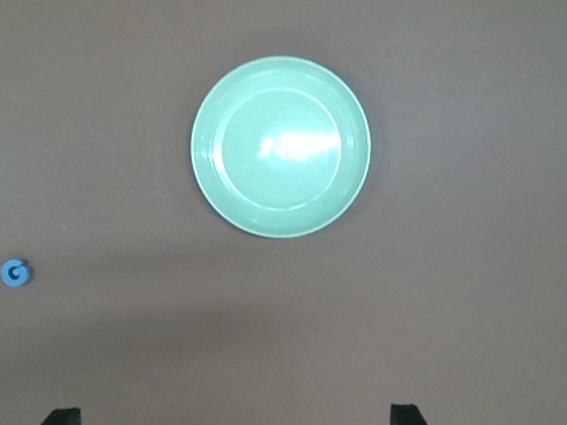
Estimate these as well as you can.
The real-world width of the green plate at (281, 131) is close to 19.6 cm.
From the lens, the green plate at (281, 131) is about 59.1 cm away.
